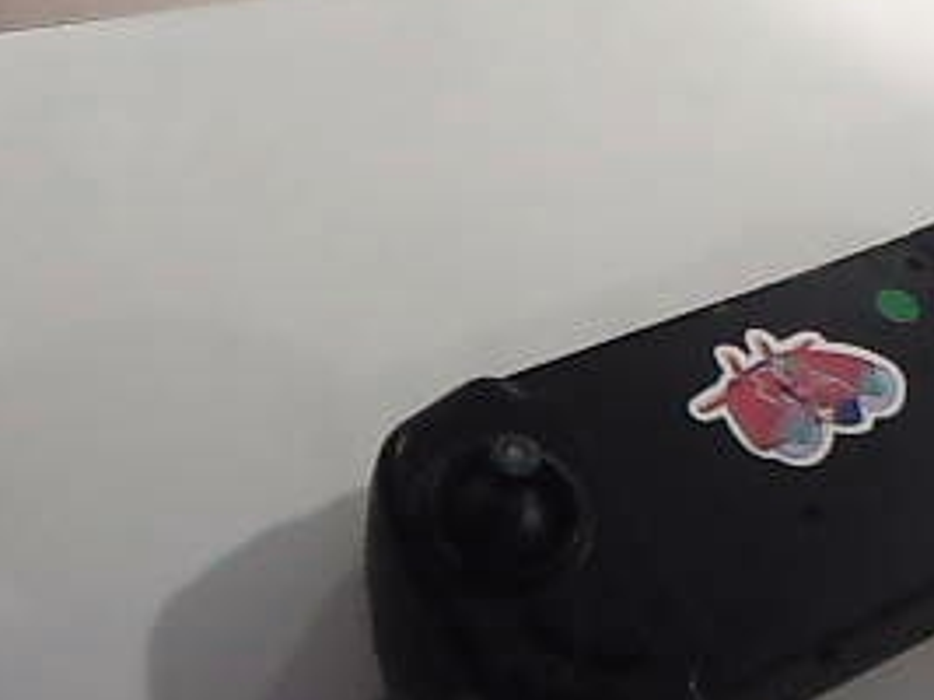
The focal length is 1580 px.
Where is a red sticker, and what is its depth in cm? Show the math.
Location: (792, 393)
Endpoints: (718, 369), (876, 425)
Size in pixels = √((876 - 718)² + (425 - 369)²) = 168 px
True size ≈ 3.7 cm
Depth = focal length · true size / size in pixels = 1580 · 3.7 / 168 = 34.8 cm
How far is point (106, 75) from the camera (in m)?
0.414
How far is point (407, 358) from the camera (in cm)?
37.2
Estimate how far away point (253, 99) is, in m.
0.419
